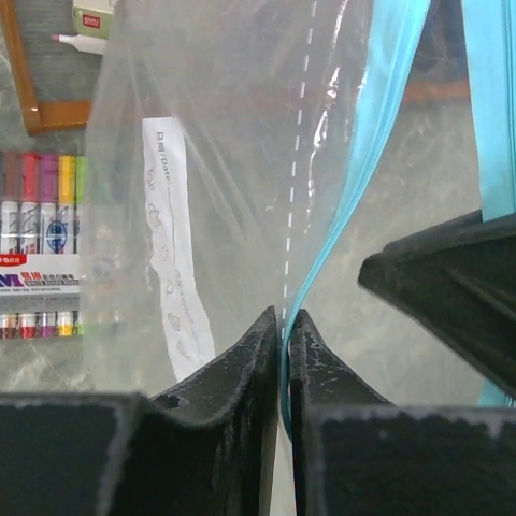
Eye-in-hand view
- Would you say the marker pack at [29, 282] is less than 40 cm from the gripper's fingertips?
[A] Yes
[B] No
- [A] Yes
